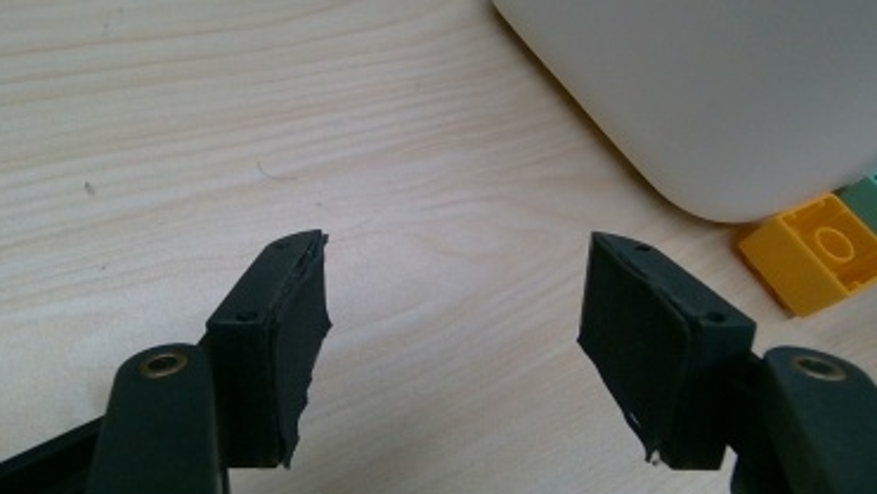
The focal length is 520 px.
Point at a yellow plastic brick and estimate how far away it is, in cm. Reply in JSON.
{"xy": [816, 251], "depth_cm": 16.7}
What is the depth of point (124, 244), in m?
0.149
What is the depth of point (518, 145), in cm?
19.8
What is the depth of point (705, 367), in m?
0.068
